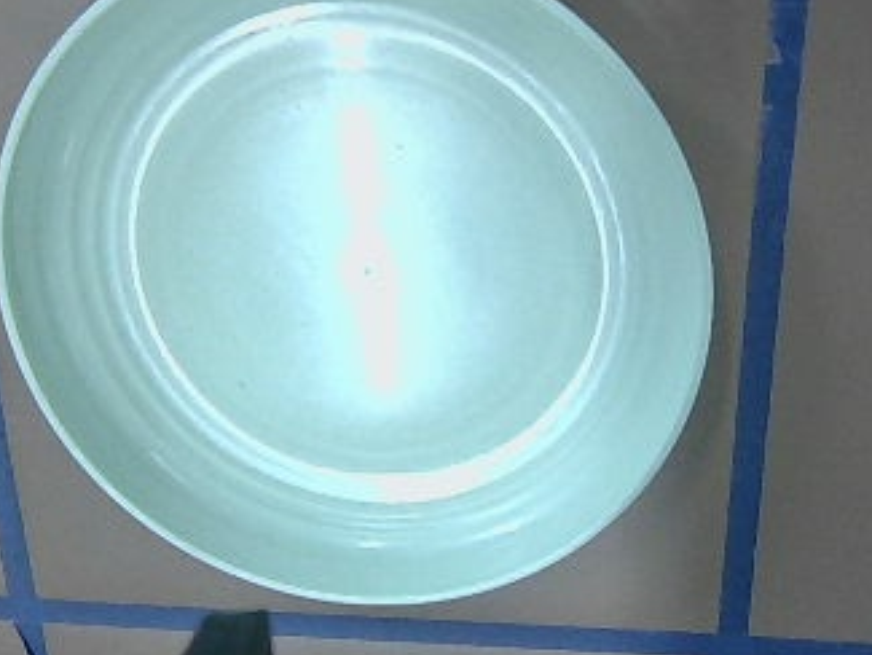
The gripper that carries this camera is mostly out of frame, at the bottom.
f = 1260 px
How far must the end effector travel sideways and vertically to aim directly at the plate at (355, 242)? Left 73 millimeters, then up 22 millimeters
What's the along-axis gap between the gripper tips and the plate at (355, 242)? 204 millimeters
